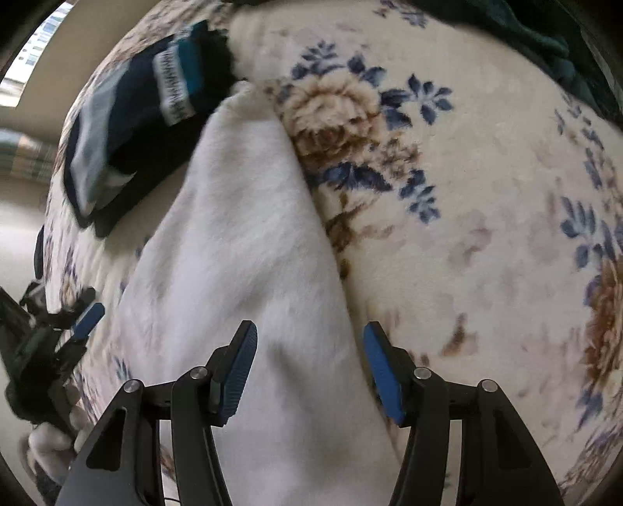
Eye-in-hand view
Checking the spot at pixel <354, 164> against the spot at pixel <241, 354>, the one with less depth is the spot at pixel <241, 354>.
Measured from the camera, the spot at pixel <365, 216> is 158 millimetres away.
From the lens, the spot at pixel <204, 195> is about 152 millimetres away.
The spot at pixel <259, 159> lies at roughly 161 millimetres from the camera.
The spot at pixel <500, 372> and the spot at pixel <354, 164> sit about 190 millimetres from each other.
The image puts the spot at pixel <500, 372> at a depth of 118 millimetres.
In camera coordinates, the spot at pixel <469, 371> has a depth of 128 millimetres.
